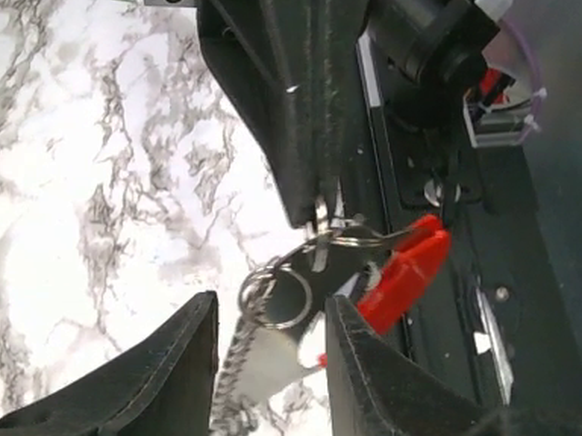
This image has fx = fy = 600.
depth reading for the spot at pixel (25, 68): 58.5cm
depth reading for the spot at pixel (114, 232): 49.5cm
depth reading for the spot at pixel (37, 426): 6.9cm
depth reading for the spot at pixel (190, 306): 13.6cm
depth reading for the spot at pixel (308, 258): 17.5cm
